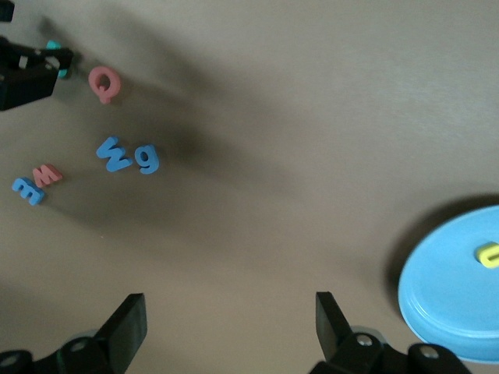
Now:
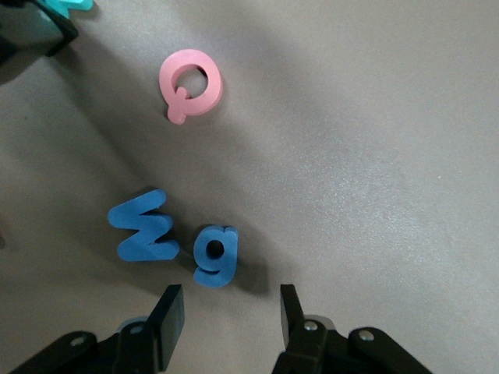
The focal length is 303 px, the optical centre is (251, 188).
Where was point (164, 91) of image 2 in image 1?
[94, 90]
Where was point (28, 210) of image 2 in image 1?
[68, 162]
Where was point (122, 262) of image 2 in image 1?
[112, 174]
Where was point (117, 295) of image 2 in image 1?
[117, 189]
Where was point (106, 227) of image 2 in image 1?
[100, 160]
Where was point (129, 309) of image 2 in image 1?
[124, 194]
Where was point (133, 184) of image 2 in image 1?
[102, 137]
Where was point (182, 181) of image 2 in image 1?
[121, 129]
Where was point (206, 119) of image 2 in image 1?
[119, 96]
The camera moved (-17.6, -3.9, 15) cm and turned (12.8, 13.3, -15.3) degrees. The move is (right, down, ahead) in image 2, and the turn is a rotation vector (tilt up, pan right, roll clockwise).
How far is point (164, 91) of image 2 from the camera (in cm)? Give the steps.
In image 1: (94, 90)
Lens distortion: small
Corrected for the turn = (94, 90) rotated by (-12.8, -13.3, 15.3) degrees = (34, 101)
Parallax in x = 34 - 164 = -130 px
Pixels from centre = 34 - 251 = -217 px
Depth = (focal length · move right - pixels from centre · move ahead) / parallax = (303 · (-17.6) - (-217) · 15) / (-130) = (-5332.8 - (-3255)) / (-130) = -2077.8 / (-130) = 16.0 cm
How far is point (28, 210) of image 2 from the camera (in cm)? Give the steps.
In image 1: (68, 162)
Lens distortion: small
Corrected for the turn = (68, 162) rotated by (-12.8, -13.3, 15.3) degrees = (-34, 164)
Parallax in x = -34 - 28 = -62 px
Pixels from centre = -34 - 251 = -285 px
Depth = (focal length · move right - pixels from centre · move ahead) / parallax = (303 · (-17.6) - (-285) · 15) / (-62) = (-5332.8 - (-4275)) / (-62) = -1057.8 / (-62) = 17.1 cm
